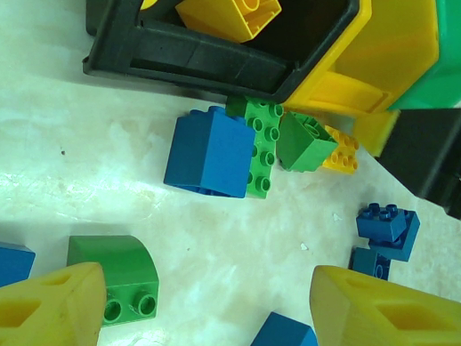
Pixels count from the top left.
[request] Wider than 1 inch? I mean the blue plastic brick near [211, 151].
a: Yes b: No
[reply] a
